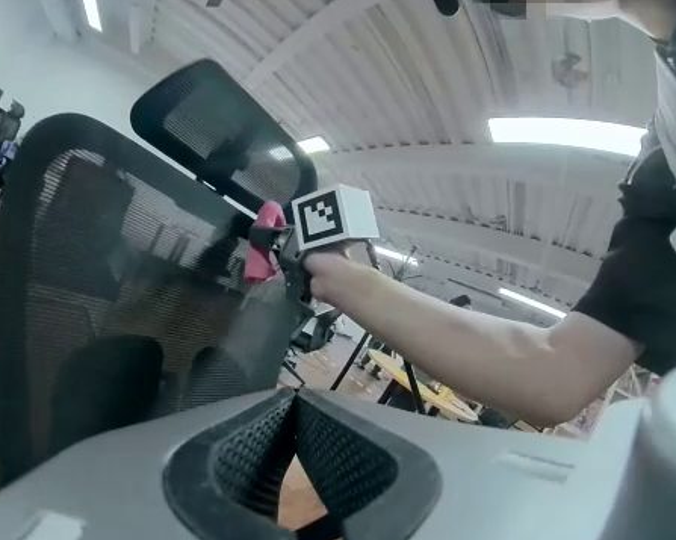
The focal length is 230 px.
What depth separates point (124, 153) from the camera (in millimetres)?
179

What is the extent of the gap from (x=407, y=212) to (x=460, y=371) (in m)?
4.007

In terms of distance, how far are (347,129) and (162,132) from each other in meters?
2.948

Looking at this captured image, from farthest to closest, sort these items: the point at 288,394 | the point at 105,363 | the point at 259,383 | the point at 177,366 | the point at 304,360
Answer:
the point at 304,360 > the point at 259,383 > the point at 177,366 > the point at 105,363 > the point at 288,394

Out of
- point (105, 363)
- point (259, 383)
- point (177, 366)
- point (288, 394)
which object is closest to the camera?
point (288, 394)

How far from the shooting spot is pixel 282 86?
7.554 ft

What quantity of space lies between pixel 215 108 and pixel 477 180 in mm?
2868

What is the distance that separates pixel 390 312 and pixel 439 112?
2342 millimetres

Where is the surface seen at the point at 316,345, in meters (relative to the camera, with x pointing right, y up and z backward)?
(-0.176, -0.671, -1.957)

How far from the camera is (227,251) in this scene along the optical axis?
320 mm

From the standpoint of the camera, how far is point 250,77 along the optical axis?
2.071 metres

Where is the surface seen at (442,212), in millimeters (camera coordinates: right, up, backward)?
(1593, 869, -3405)

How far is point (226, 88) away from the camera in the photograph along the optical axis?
0.254 m

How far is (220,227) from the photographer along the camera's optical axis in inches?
12.14

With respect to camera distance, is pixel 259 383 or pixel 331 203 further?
pixel 259 383

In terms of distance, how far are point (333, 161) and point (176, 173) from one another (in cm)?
341.4

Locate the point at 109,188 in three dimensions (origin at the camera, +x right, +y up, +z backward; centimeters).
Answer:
(-24.8, 9.8, -17.1)

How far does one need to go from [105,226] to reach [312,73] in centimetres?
269.2

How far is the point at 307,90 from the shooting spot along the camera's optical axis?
88.22 inches

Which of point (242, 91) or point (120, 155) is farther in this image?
point (242, 91)

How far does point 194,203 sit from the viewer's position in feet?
0.887

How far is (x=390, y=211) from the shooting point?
163.31 inches
